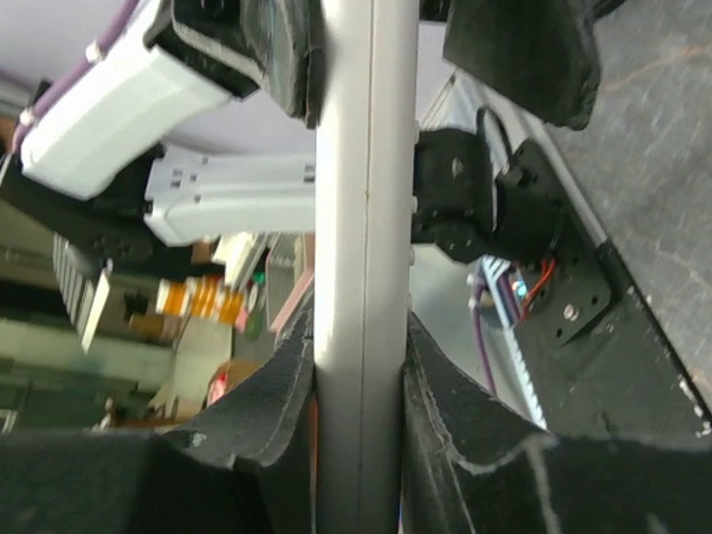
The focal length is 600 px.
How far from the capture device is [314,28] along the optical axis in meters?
0.098

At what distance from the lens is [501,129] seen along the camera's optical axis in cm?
60.3

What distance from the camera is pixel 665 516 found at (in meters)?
0.031

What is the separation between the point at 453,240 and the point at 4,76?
567 mm

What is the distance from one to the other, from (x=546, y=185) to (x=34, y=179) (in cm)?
39.5

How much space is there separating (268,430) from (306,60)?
0.060 m

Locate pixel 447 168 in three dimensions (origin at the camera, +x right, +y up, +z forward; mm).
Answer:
(66, 71, 429)

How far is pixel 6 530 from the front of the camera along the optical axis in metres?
0.032

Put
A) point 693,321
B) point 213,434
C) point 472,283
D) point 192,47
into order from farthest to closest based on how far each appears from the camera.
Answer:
1. point 472,283
2. point 693,321
3. point 192,47
4. point 213,434

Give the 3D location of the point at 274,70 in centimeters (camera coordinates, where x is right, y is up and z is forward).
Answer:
(-1.6, 3.8, 11.5)

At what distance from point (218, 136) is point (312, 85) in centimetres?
68.9

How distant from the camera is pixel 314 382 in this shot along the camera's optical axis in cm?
10.4

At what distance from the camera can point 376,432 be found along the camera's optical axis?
0.352 feet

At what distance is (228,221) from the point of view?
438mm

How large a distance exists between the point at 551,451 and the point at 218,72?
11.84 inches

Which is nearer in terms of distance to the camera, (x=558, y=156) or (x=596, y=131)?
(x=596, y=131)

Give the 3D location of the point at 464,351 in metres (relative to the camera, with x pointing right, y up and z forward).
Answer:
(0.104, -0.081, 0.576)

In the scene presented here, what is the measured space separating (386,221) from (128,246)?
39.2 cm

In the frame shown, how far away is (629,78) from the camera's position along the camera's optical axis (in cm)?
45.9

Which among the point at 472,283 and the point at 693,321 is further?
the point at 472,283

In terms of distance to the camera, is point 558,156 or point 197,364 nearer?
point 558,156

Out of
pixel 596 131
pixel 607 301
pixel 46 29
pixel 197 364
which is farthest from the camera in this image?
pixel 197 364

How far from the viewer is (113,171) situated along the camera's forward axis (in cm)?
39.2
